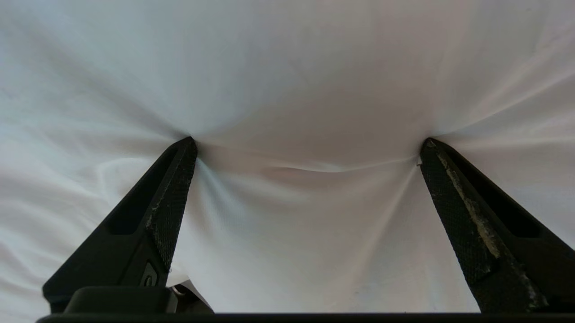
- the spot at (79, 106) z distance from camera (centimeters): 19.7
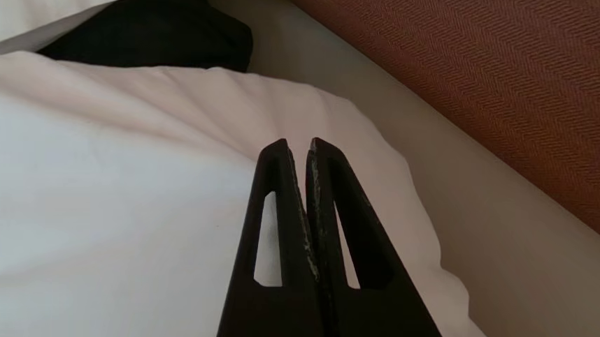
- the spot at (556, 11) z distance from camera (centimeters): 32.5
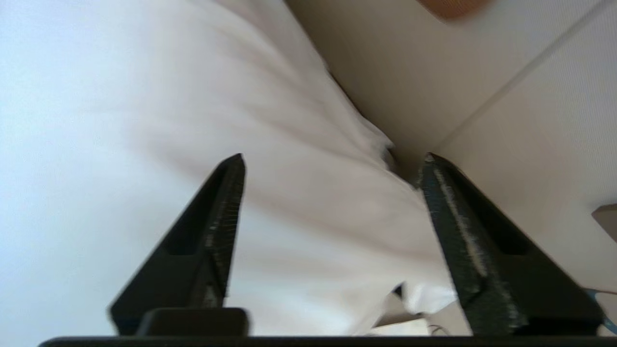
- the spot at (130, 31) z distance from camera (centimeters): 22.9
